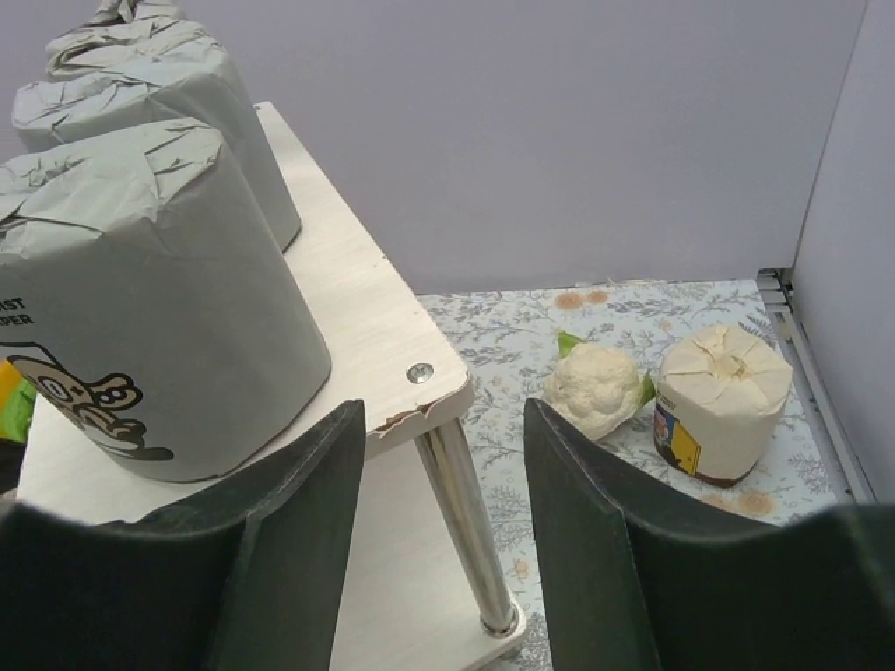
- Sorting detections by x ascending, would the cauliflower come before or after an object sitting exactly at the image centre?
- After
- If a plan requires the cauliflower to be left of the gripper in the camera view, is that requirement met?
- No
